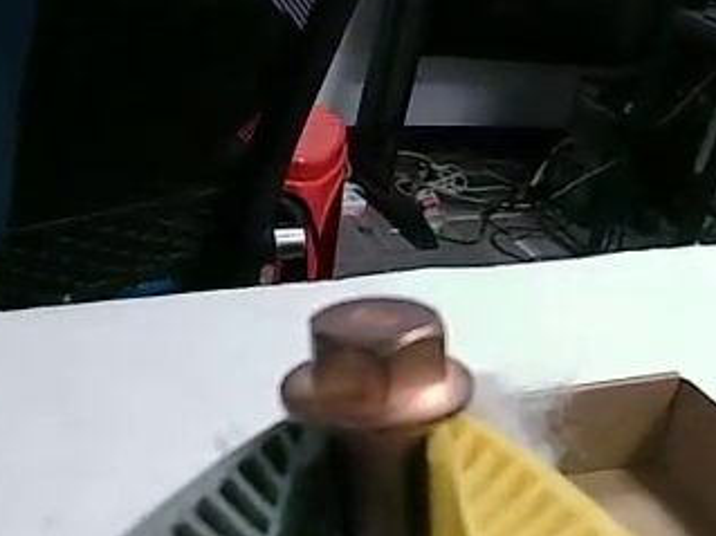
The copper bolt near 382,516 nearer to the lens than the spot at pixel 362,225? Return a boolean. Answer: True
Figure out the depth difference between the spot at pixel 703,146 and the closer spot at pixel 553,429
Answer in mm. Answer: 1870 mm
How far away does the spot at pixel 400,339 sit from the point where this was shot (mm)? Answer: 115 mm
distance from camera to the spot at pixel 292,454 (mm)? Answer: 116 mm
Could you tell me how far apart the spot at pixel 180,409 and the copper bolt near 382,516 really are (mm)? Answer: 336 mm
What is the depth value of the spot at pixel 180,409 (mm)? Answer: 444 mm
